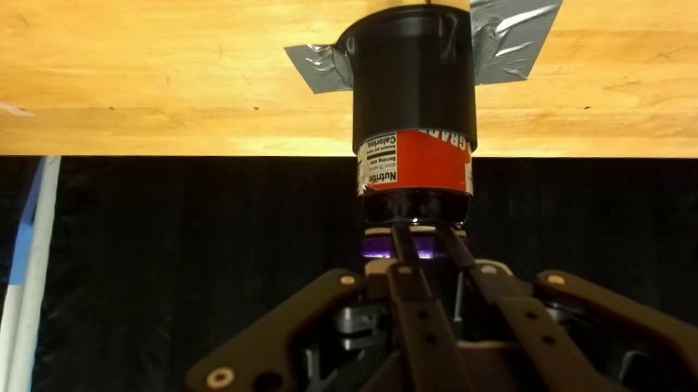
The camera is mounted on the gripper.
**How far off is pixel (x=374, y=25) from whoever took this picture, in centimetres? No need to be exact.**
Around 24 cm.

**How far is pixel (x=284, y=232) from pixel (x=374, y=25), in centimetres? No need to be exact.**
53 cm

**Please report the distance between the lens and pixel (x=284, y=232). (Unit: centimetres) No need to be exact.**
Pixel (x=284, y=232) sits about 72 cm away.

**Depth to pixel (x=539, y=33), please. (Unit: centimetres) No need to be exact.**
26 cm or so.

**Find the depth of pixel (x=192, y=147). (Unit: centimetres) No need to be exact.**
Somewhere near 48 cm.

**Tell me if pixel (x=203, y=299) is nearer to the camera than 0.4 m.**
No

